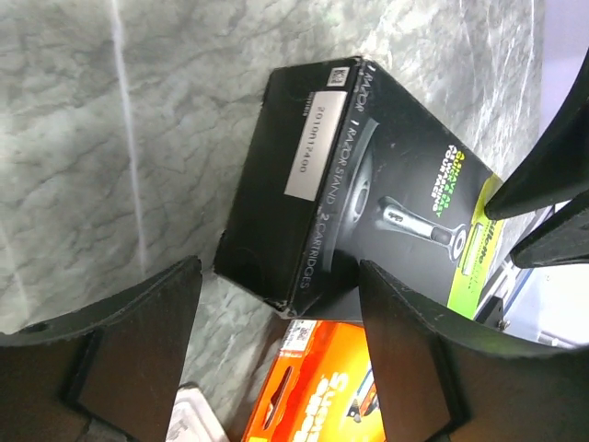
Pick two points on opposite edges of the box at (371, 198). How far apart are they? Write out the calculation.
Physical size ≈ 9.6 cm
Endpoints: (335, 319), (404, 89)
Apparent size = √((404 − 335)² + (319 − 89)²) = 240 px
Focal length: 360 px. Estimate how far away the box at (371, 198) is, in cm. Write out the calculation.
Distance from the camera = focal length × physical size / apparent size = 360 × 9.6 / 240 = 14.4 cm
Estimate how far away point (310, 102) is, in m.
0.14
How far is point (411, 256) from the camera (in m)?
0.17
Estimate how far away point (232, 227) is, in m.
0.16
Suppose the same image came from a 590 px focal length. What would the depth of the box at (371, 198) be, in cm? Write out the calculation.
Distance from the camera = focal length × physical size / apparent size = 590 × 9.6 / 240 = 23.6 cm
